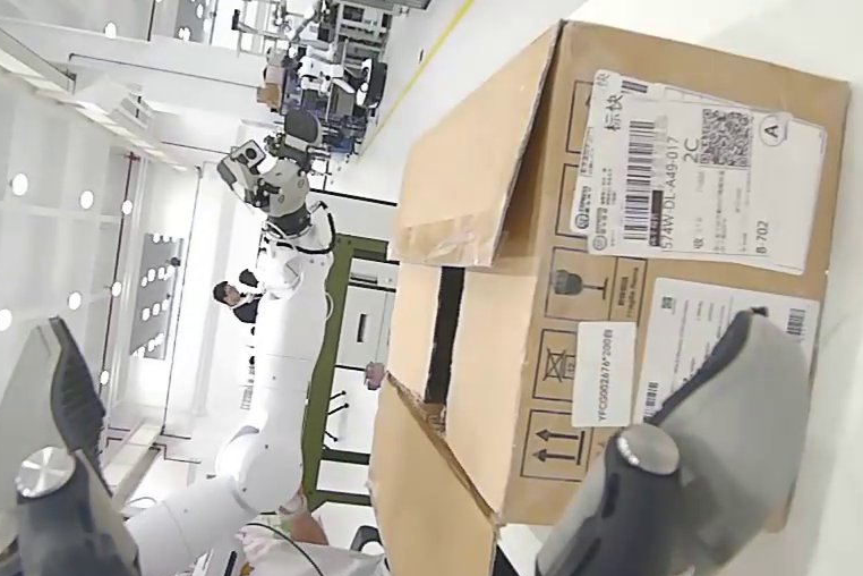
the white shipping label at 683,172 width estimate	78 mm
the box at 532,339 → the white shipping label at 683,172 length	110 mm
